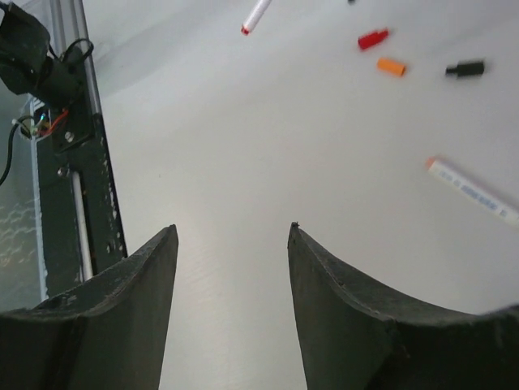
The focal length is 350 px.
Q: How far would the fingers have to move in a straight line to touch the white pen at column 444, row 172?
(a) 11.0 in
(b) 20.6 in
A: a
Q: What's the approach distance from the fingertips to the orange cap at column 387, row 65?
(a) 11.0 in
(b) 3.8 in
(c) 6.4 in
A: a
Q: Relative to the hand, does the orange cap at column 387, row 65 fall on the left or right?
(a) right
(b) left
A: a
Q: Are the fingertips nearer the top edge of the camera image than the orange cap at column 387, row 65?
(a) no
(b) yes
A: a
